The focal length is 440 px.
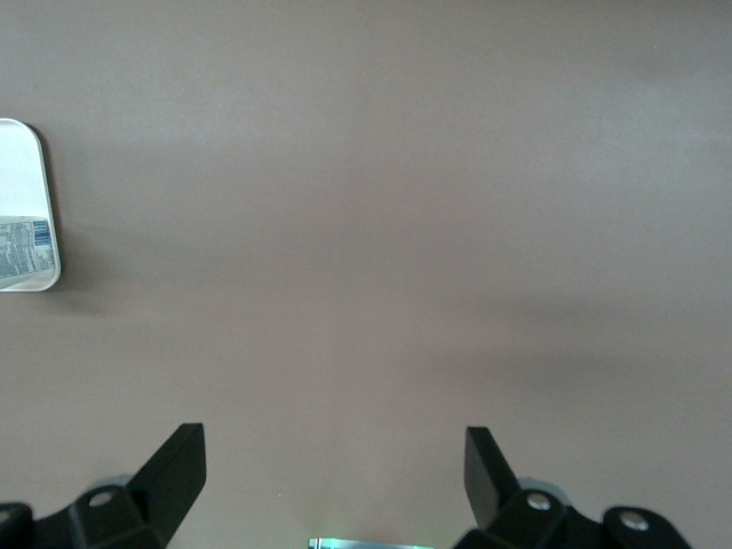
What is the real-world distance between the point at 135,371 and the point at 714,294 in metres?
0.803

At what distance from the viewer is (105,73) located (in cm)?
54.2

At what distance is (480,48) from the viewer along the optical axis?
52.9 centimetres

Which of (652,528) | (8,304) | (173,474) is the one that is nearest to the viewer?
(652,528)

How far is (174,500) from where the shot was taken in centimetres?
12.6

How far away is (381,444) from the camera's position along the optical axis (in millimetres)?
642

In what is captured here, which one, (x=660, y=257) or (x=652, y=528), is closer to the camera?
(x=652, y=528)

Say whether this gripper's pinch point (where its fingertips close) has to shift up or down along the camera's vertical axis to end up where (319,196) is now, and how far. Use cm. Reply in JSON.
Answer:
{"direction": "up", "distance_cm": 16.3}

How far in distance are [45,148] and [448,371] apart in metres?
0.606

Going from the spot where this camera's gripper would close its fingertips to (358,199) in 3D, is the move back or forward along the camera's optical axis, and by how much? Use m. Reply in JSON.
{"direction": "forward", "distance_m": 0.406}

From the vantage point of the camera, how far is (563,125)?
1.791ft

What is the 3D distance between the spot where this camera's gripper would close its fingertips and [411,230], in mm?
435

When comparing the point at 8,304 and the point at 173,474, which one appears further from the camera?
the point at 8,304

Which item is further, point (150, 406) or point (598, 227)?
point (150, 406)

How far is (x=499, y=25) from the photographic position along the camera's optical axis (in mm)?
523

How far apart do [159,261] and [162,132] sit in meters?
0.167

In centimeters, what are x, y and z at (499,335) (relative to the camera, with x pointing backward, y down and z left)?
(-60.5, 8.1, -17.8)

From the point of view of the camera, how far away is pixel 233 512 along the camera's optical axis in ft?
2.203

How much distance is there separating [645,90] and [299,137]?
0.430 metres

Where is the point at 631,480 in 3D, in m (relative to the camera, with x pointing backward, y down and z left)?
(-0.649, 0.303, -0.389)

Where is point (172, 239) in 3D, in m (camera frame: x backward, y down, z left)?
(-0.584, -0.049, 0.261)

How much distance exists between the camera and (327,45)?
0.531 meters

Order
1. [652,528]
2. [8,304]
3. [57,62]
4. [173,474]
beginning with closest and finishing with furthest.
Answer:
[652,528] → [173,474] → [57,62] → [8,304]

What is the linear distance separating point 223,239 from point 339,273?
0.159 meters

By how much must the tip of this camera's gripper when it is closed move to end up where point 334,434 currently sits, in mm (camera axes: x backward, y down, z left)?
(-477, 169, 39)

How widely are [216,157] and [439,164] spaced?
28.3cm

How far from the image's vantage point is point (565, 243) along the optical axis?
577mm
